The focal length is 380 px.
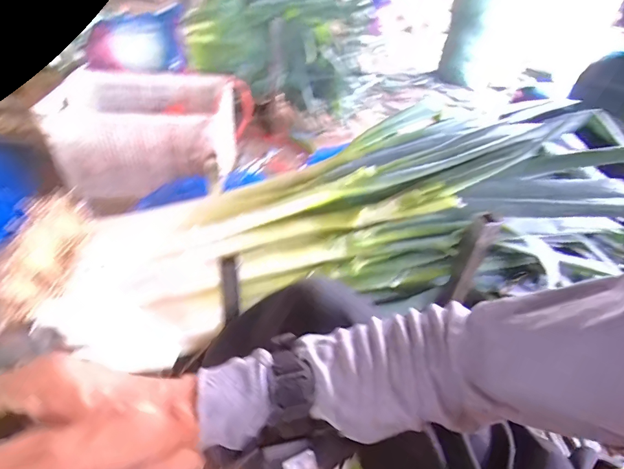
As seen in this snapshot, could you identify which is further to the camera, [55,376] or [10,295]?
[10,295]

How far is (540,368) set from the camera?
0.25 meters

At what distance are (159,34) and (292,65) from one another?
530 mm

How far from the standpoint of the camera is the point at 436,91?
8.305 feet

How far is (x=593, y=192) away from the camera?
56.4cm

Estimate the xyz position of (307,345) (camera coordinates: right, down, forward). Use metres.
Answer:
(-0.004, 0.089, 0.304)

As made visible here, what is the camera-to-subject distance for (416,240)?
21.57 inches

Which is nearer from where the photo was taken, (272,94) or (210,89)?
(210,89)

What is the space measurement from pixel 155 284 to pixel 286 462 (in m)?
0.37

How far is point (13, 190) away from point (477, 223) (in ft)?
4.60

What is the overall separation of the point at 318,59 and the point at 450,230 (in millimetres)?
1183

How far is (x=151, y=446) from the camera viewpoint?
0.24m

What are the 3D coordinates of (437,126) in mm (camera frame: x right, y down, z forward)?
(254, -218, 769)

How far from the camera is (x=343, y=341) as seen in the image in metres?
0.31

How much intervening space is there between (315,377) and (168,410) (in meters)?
0.10

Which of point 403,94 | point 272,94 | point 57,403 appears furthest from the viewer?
point 403,94

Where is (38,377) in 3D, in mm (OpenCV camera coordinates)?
(-165, 86, 229)

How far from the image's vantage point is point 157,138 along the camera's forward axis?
1.17 metres

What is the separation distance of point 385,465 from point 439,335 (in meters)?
0.19

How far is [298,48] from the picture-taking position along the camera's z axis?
1.44m

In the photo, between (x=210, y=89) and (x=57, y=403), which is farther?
(x=210, y=89)

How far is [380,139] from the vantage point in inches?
29.16

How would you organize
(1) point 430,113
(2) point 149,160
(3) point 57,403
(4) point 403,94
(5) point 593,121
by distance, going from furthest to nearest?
(4) point 403,94 → (2) point 149,160 → (1) point 430,113 → (5) point 593,121 → (3) point 57,403
